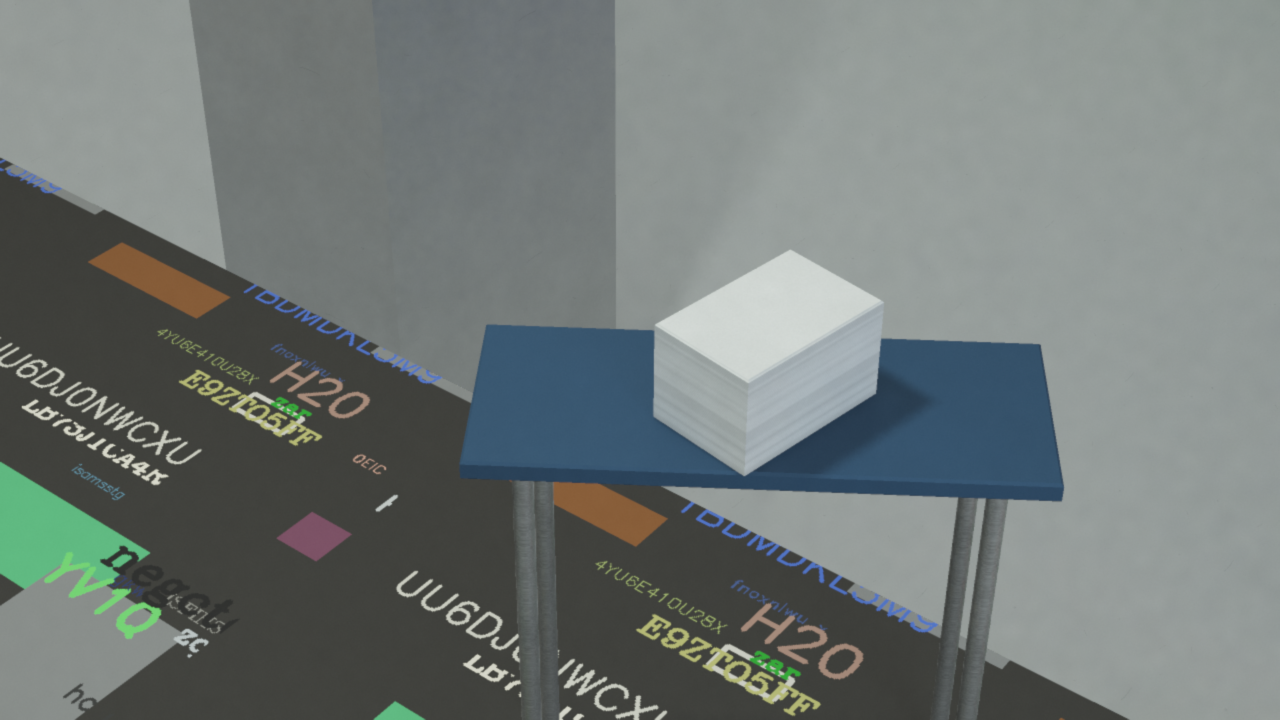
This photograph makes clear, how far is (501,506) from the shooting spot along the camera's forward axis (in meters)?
1.01

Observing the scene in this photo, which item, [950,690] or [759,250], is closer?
[950,690]

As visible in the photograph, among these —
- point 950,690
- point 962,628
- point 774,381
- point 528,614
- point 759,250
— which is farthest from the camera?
point 759,250

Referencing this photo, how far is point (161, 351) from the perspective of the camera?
110.9 centimetres

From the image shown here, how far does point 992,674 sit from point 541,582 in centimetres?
21.9

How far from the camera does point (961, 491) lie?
70.4cm

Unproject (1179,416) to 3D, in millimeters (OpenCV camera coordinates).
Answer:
(549, 57, 2132)

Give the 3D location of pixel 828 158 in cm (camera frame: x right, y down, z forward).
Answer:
(22.7, -24.3, 252.9)

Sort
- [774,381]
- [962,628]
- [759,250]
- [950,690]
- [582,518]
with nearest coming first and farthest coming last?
[774,381]
[950,690]
[582,518]
[962,628]
[759,250]

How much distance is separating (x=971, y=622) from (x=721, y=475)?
0.11m

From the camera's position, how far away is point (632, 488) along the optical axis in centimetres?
102.1

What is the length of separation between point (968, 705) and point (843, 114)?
189.7 cm

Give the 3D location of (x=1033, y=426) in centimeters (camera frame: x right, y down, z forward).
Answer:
(13.6, 2.3, 72.5)

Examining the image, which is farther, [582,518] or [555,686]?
[582,518]

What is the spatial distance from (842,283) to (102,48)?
86.41 inches

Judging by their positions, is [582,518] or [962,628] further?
[962,628]

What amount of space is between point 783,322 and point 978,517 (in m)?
1.34

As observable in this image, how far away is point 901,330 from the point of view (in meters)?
2.25

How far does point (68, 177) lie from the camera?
2.49 metres

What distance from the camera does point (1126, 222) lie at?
95.25 inches

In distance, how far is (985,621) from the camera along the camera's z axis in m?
0.75

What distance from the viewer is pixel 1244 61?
8.944ft

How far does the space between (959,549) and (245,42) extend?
1.05m
